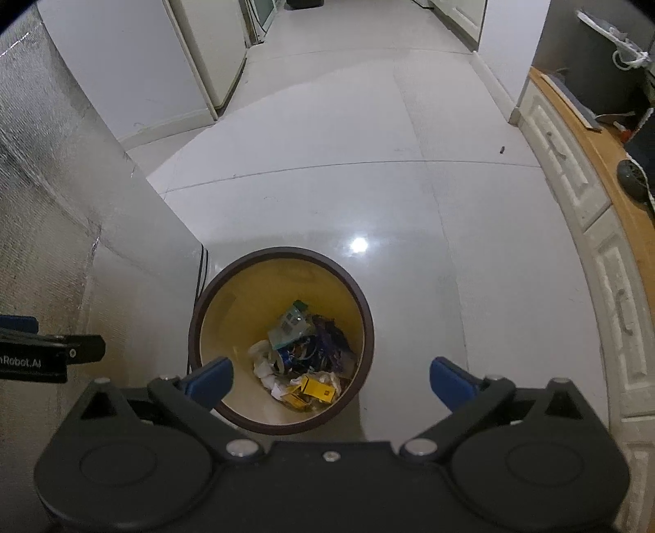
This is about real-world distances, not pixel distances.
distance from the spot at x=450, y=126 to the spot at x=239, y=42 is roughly 1.00 m
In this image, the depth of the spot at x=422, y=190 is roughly 0.75 m.
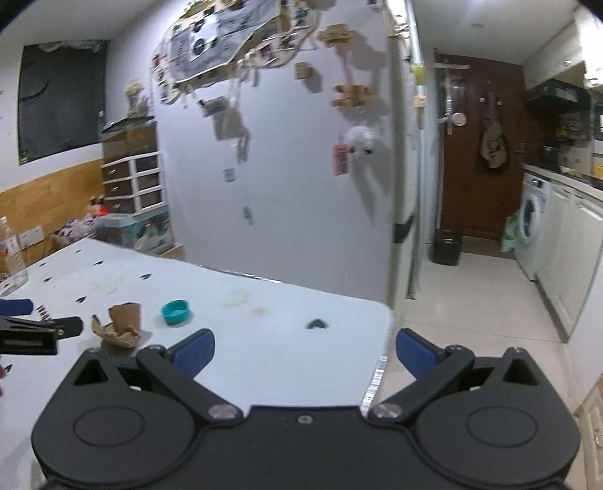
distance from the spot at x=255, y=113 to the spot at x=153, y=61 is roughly 0.78 m
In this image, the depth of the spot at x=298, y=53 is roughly 0.78 m.
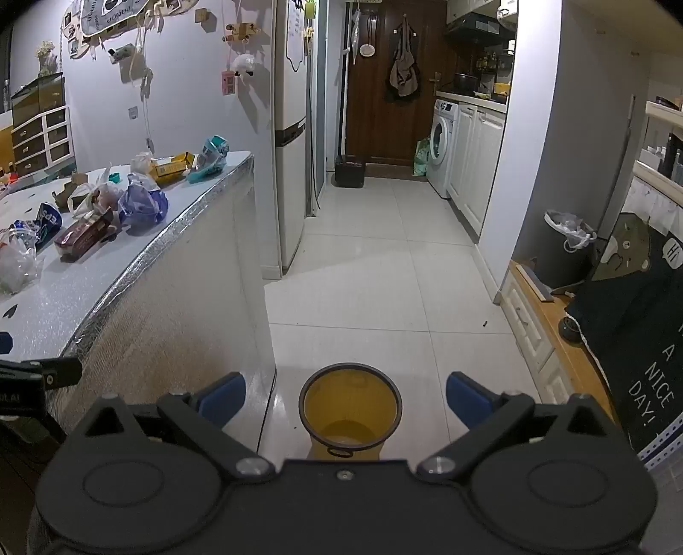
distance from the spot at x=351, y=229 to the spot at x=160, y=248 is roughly 1.72 m
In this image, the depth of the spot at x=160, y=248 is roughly 0.33 m.
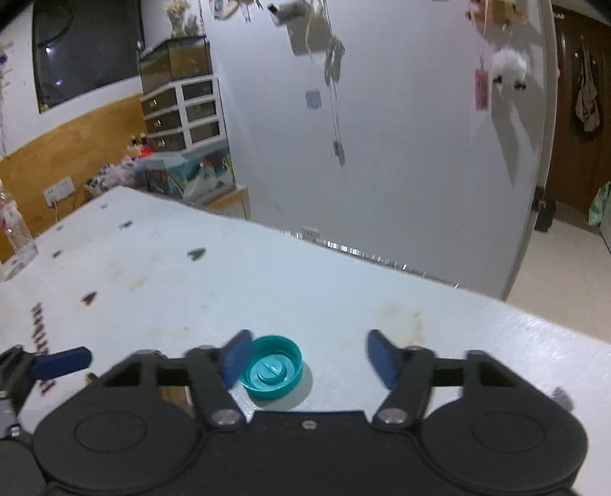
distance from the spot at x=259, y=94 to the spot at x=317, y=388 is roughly 1.01 m
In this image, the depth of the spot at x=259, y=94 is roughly 0.88 m.
